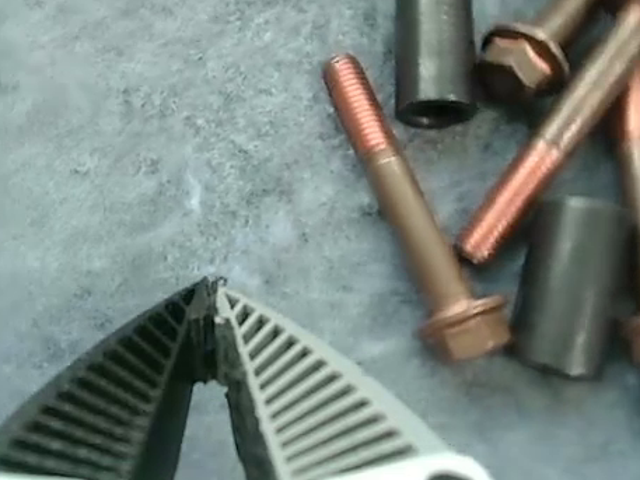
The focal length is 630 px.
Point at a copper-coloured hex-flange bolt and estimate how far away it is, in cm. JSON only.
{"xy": [465, 326], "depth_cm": 12.6}
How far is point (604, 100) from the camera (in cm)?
13.3
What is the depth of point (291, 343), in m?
0.108
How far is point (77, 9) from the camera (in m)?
0.173
